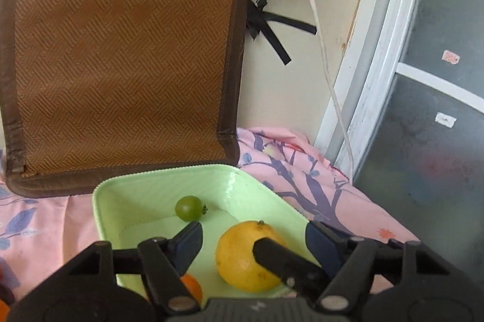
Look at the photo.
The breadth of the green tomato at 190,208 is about 2.9 centimeters.
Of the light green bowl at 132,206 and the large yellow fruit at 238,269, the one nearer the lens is the large yellow fruit.
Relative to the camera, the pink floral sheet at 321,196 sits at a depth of 38.5 centimeters.
